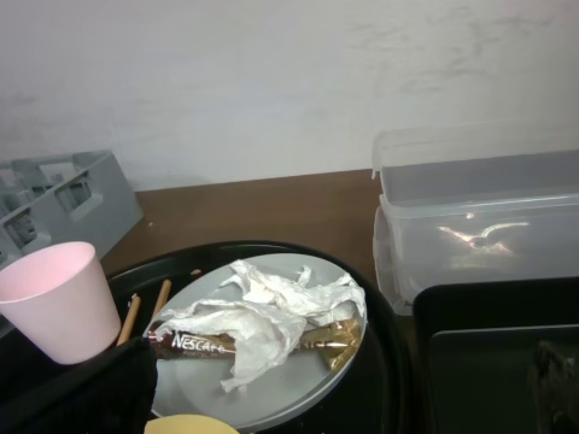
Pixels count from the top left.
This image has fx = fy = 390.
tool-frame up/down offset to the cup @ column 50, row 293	99 millimeters down
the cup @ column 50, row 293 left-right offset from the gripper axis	215 millimeters left
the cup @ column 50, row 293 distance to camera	285 millimeters
